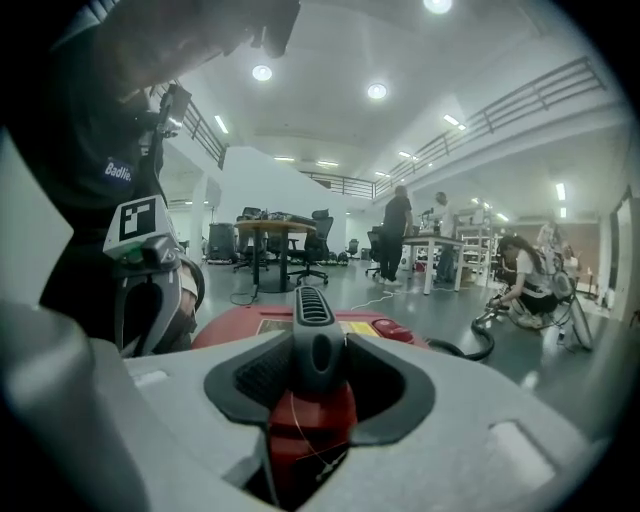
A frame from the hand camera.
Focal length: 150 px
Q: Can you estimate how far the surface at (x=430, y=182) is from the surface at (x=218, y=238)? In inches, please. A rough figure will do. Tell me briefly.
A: The real-world distance between the surface at (x=218, y=238) and the surface at (x=430, y=182) is approximately 208 in.
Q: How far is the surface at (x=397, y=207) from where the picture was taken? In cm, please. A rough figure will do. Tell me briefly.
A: The surface at (x=397, y=207) is at a depth of 215 cm.
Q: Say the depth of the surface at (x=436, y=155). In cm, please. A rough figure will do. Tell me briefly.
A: The z-distance from the camera to the surface at (x=436, y=155) is 301 cm.
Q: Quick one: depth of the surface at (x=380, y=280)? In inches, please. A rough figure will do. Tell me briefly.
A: The surface at (x=380, y=280) lies at roughly 94 in from the camera.
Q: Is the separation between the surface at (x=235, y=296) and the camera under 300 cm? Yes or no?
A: yes
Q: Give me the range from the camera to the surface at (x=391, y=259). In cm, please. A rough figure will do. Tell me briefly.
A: The z-distance from the camera to the surface at (x=391, y=259) is 221 cm.
